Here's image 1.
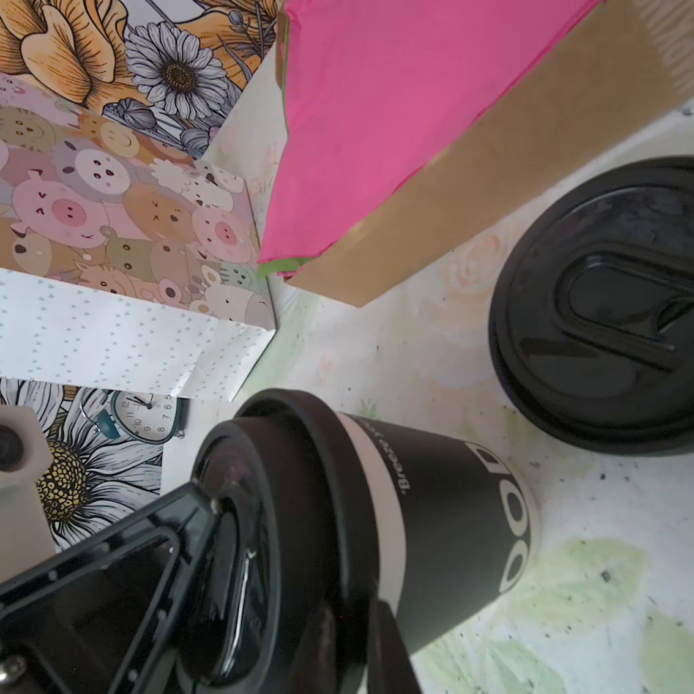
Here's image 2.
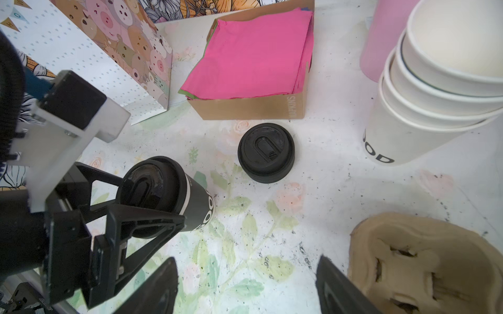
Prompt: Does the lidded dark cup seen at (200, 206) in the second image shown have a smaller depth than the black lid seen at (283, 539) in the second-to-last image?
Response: no

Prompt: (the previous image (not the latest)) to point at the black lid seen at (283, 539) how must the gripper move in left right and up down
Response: left 1.6 centimeters, up 1.8 centimeters

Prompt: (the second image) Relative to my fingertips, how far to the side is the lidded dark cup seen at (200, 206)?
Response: left 6.3 centimeters

